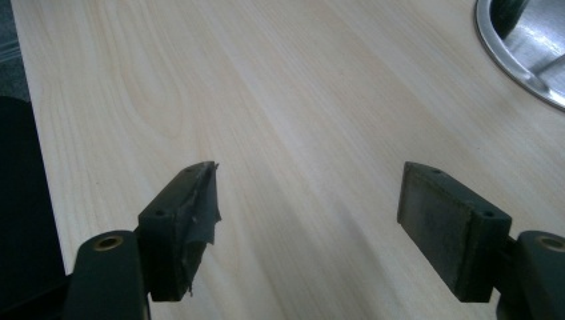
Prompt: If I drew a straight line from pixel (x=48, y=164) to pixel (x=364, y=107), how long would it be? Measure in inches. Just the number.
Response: 6.5

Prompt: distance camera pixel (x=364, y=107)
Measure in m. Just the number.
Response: 0.160

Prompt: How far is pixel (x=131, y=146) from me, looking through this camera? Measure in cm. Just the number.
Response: 14.8

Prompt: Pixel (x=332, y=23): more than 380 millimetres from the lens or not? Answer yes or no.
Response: No.

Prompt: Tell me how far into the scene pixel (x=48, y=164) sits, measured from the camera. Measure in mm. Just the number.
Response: 143

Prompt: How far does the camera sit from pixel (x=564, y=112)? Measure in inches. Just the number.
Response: 6.3

